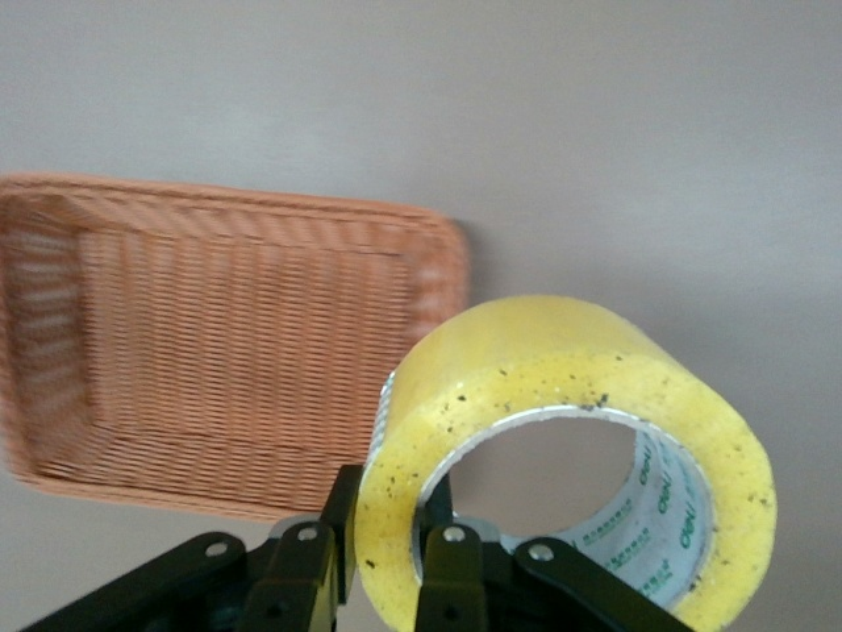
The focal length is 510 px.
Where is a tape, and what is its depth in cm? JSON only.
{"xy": [686, 532], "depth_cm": 14.1}
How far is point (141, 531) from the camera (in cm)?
47.0
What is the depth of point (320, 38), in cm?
38.1
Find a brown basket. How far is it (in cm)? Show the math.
Location: (203, 339)
Opposite edges: (207, 509), (237, 191)
Apparent size = √((237 - 207)² + (509 - 191)²) = 319 px
Physical size ≈ 24.1 cm
Distance = focal length × physical size / apparent size = 510 × 24.1 / 319 = 38.5 cm
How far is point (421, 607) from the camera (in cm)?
8.7
